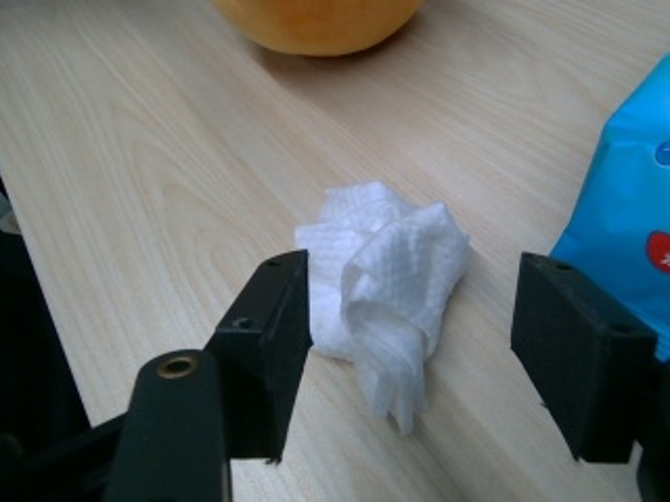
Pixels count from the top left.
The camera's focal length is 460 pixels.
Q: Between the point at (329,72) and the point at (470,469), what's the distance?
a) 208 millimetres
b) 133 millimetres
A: a
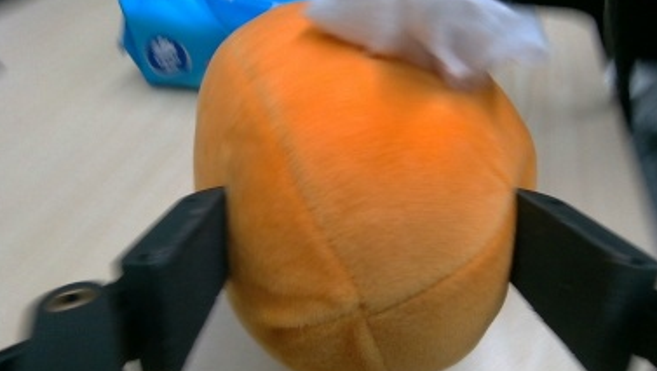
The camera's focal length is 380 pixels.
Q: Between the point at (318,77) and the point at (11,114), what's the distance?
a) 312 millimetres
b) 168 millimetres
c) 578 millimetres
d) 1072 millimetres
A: a
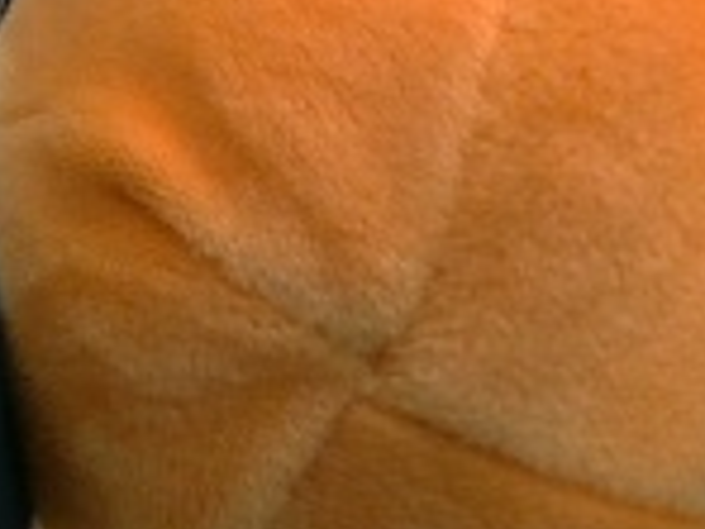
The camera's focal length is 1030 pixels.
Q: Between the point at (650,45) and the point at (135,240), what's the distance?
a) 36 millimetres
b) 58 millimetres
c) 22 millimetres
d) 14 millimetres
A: a
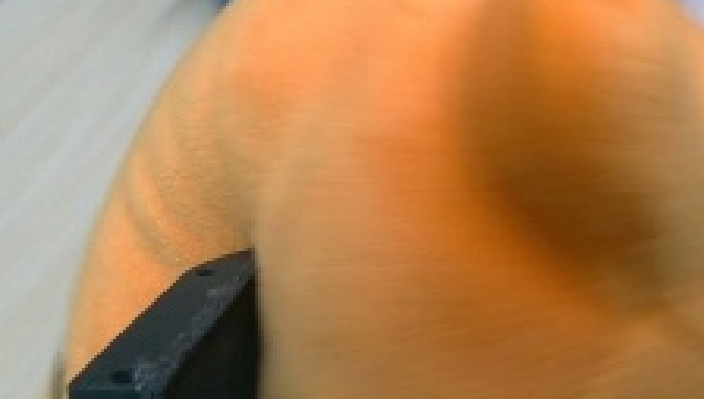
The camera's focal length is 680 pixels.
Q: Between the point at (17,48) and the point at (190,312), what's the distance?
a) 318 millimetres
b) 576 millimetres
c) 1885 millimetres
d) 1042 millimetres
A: a
